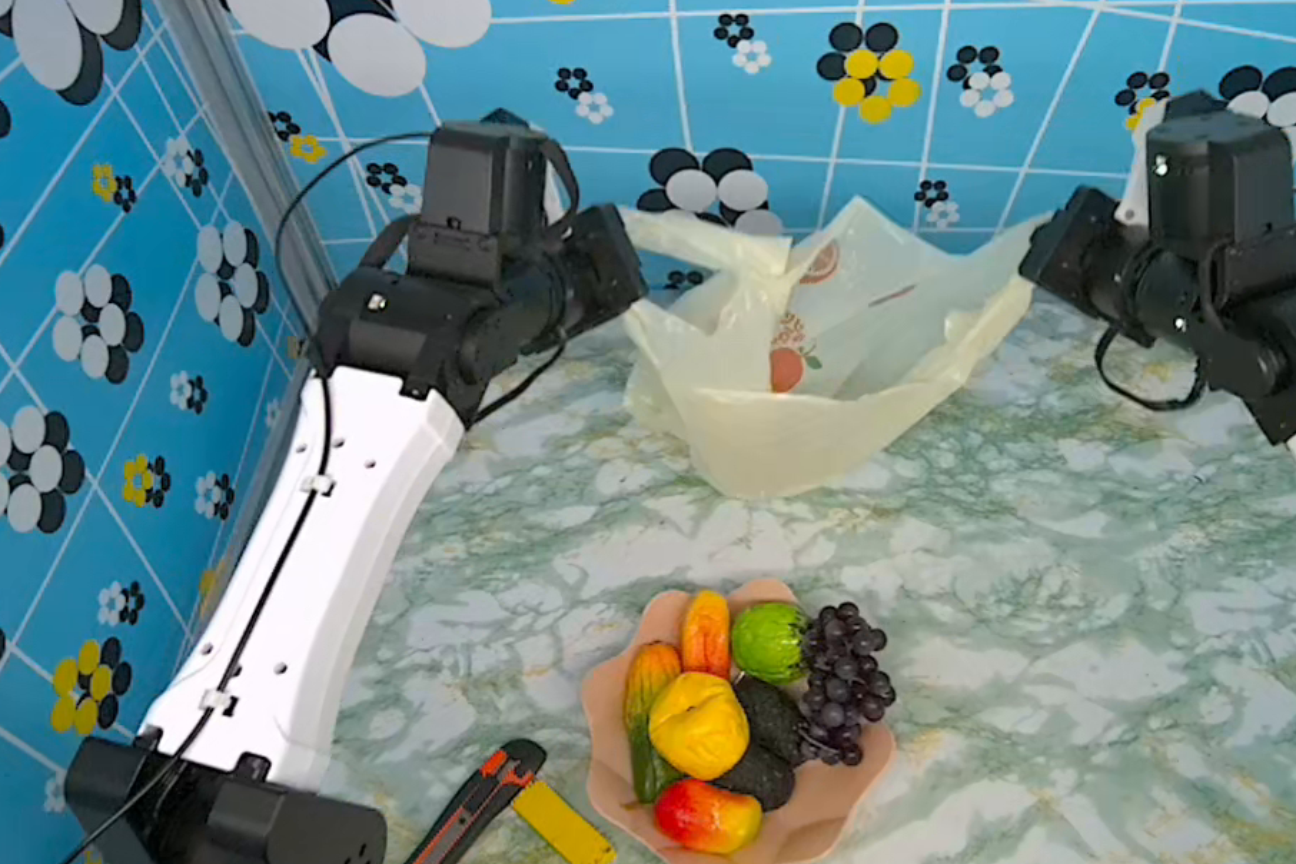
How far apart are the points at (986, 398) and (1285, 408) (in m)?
0.625
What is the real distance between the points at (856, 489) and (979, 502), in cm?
12.3
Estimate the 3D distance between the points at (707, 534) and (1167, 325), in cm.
56.5
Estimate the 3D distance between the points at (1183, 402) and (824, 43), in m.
0.583
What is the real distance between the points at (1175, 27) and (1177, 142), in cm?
56.9
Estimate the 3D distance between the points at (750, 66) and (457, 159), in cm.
57.1
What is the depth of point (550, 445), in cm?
110.5
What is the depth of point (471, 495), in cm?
106.2
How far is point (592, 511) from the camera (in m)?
1.048
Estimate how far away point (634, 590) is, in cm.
100.9
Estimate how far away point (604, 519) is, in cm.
104.5
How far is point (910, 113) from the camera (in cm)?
109.4
